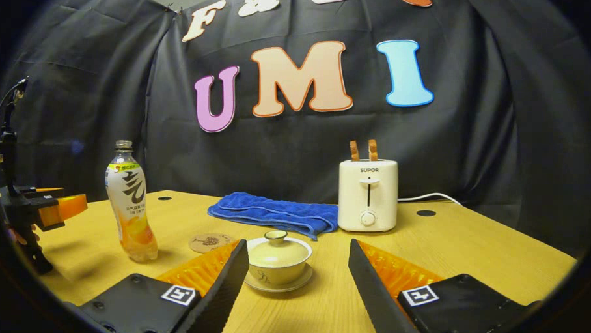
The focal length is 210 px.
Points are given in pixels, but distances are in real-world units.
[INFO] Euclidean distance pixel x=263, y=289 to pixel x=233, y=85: 94.9 centimetres
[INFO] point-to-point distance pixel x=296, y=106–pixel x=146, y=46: 117.3 centimetres
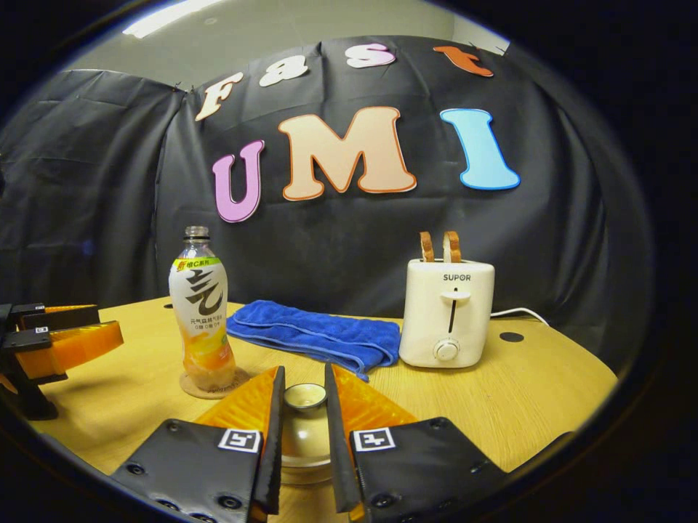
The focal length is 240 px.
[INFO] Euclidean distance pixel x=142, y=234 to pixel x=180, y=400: 100.5 centimetres
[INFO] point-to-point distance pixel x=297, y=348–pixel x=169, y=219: 95.6 centimetres
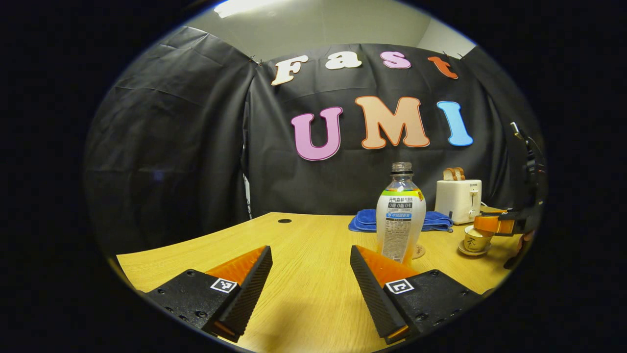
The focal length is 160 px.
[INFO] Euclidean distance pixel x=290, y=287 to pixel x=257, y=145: 86.6 centimetres
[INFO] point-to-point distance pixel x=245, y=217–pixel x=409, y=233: 87.7 centimetres
